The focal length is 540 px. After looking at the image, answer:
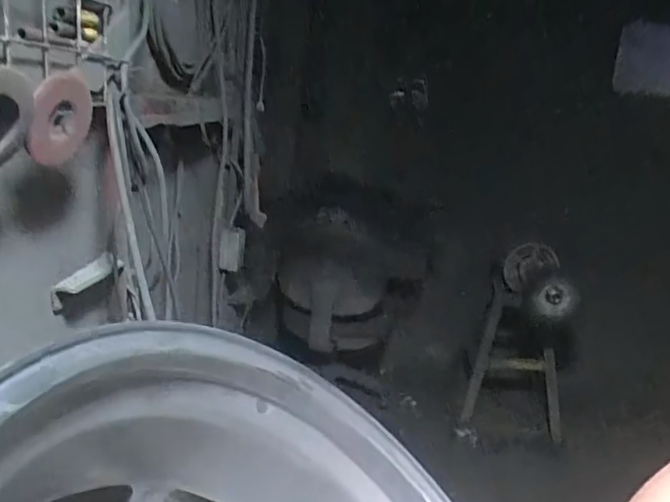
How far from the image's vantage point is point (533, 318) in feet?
6.509

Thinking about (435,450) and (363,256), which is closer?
(363,256)

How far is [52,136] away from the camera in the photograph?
1.774 ft

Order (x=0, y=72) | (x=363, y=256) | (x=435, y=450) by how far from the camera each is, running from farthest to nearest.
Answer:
1. (x=435, y=450)
2. (x=363, y=256)
3. (x=0, y=72)

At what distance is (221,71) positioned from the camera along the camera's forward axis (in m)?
1.154

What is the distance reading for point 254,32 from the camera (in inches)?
35.54

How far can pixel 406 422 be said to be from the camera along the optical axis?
2.077 m

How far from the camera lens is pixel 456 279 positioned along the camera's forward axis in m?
2.075

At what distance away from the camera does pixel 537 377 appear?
192.4 centimetres

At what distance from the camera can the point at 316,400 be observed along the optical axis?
1.633ft

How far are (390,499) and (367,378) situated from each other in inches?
61.84

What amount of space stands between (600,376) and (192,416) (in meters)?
1.889

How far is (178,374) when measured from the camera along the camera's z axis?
1.374 feet

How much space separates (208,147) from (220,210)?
0.713ft

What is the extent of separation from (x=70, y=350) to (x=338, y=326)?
1.596 meters

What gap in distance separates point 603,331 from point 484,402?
52.3 centimetres

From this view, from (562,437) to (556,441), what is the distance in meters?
0.025

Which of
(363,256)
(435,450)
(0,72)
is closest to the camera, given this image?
(0,72)

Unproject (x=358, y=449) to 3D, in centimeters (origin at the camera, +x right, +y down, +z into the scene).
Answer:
(2.2, 18.5, 50.8)

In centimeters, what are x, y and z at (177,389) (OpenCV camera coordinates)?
(-12.2, 10.7, 42.1)

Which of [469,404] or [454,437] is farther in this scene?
[469,404]

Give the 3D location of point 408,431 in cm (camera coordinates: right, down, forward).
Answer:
(28.0, 68.7, 207.5)
